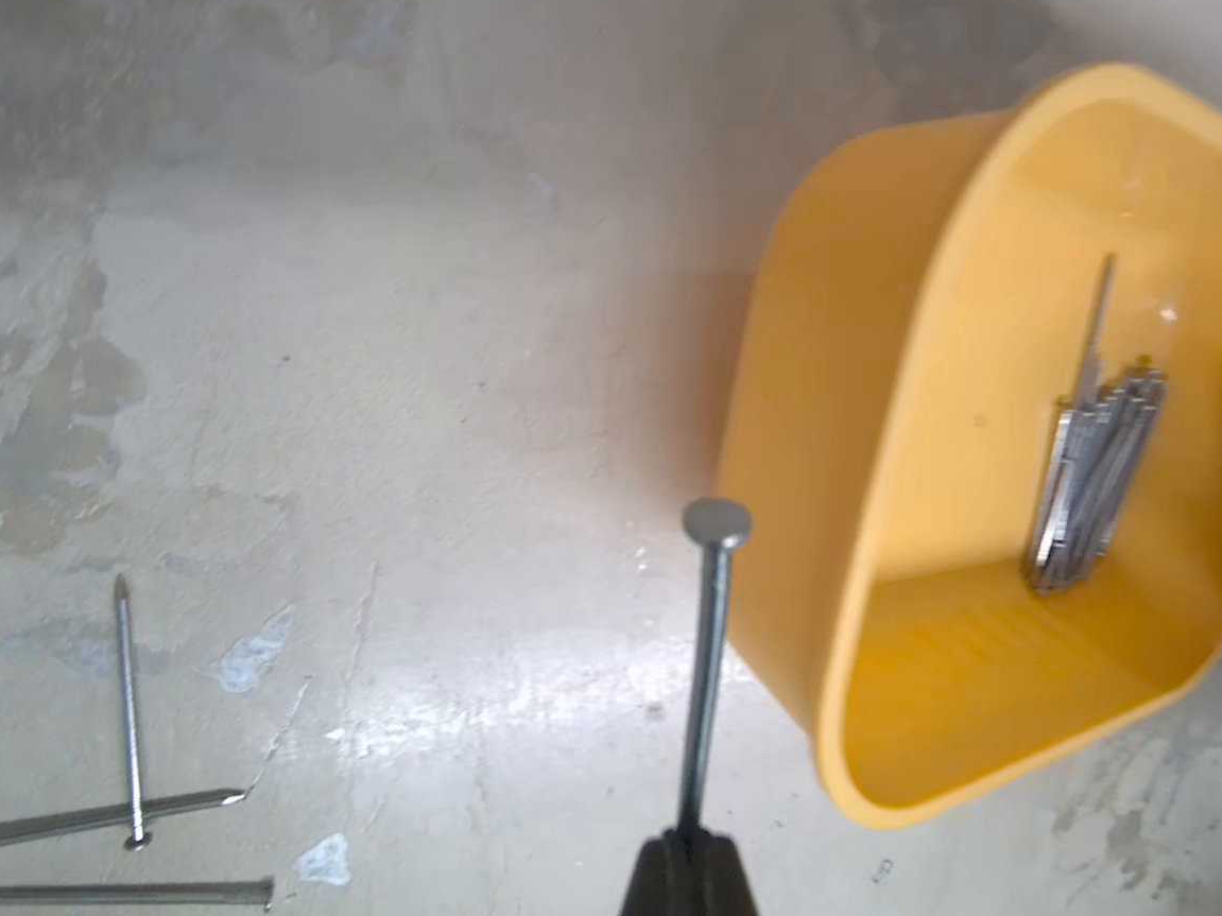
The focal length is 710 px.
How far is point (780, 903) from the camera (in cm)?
29.4
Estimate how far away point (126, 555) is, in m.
0.197
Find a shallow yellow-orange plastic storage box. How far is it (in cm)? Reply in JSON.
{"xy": [950, 228], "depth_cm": 13.0}
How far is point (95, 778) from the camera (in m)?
0.204
